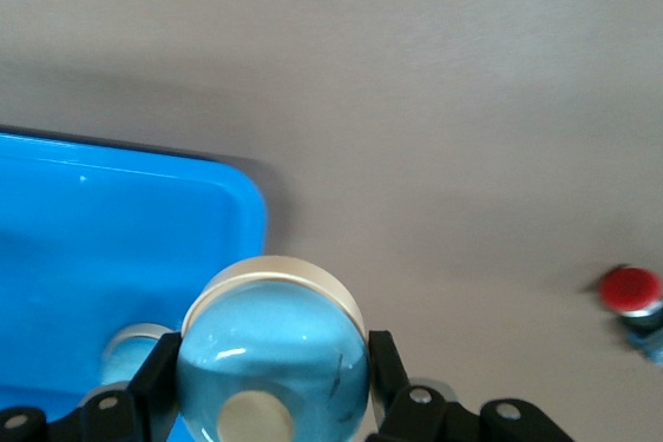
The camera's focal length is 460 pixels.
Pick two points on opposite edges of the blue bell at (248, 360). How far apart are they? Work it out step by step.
Physical span: about 5.5 cm
Opposite edges: (177, 360), (368, 360)
Span in the image = 368 - 177 = 191 px
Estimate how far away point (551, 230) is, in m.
0.34
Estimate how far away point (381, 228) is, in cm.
33.2
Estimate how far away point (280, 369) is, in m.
0.12
